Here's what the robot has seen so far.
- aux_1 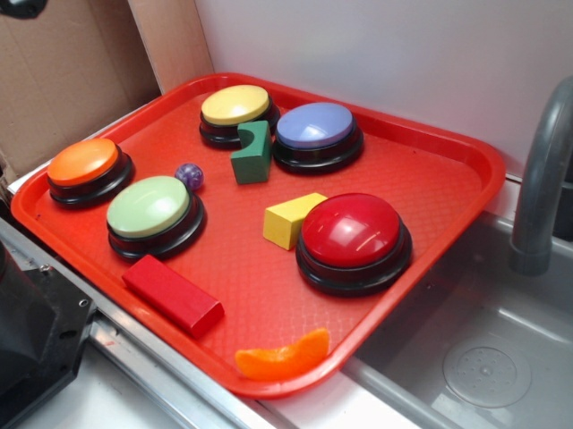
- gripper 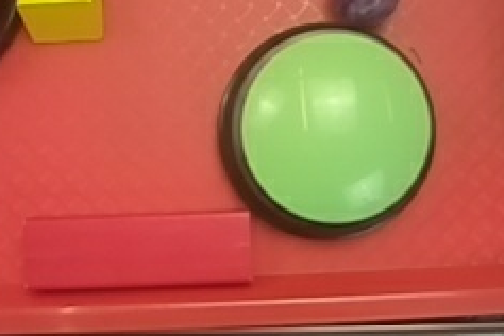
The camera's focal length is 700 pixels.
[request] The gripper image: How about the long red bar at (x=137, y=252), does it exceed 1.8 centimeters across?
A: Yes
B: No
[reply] A
